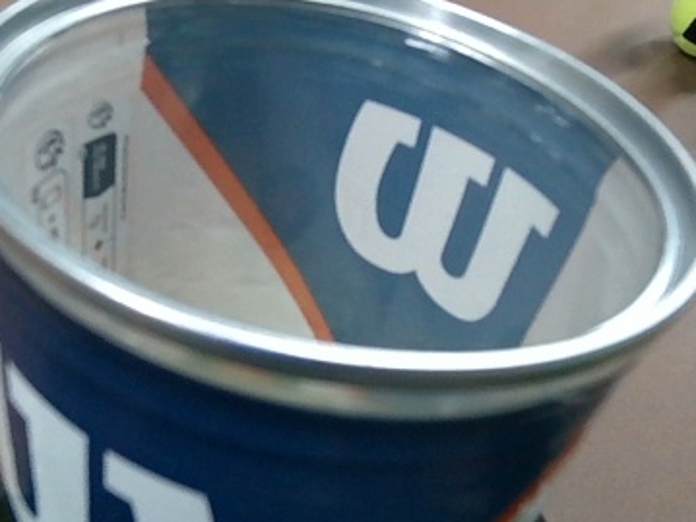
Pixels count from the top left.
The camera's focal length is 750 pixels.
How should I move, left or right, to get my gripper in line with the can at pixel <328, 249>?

right

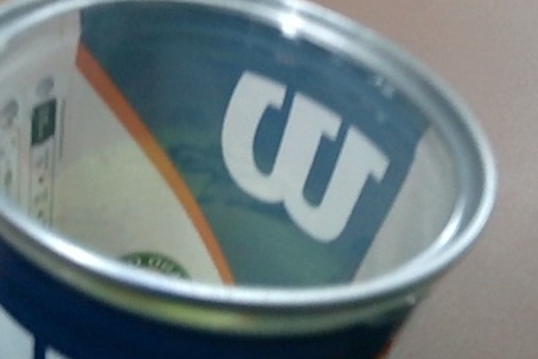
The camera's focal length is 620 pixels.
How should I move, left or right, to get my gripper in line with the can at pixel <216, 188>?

right

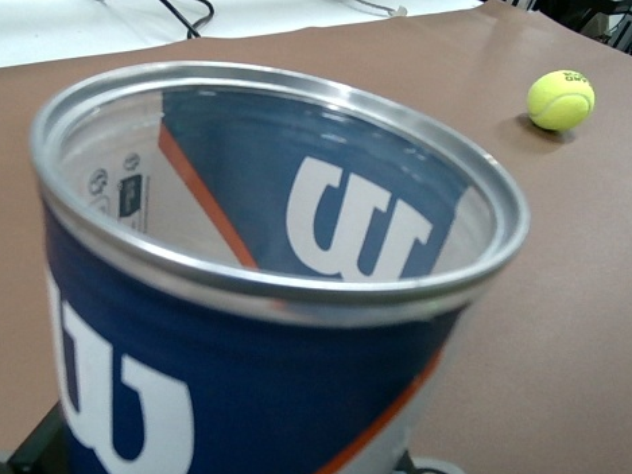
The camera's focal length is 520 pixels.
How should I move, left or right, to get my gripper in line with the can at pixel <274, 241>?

right

